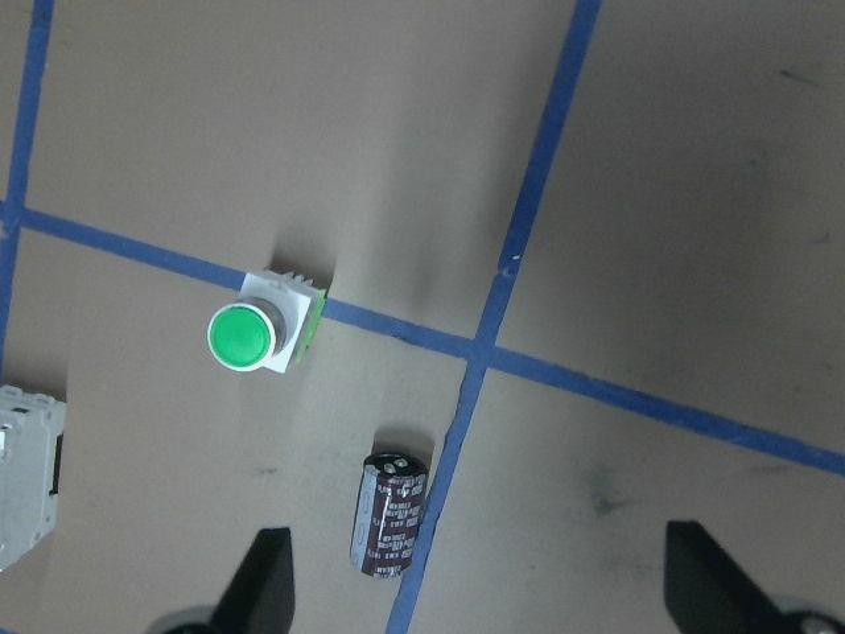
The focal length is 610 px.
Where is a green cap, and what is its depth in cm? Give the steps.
Pixel: (239, 333)
Endpoints: (217, 314), (261, 358)
Size in the image = √((261 - 217)² + (358 - 314)²) = 62 px
True size ≈ 2.4 cm
Distance = focal length × true size / size in the image = 610 × 2.4 / 62 = 23.6 cm
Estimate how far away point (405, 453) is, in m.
0.305
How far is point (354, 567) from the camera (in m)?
0.320
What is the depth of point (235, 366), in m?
0.240
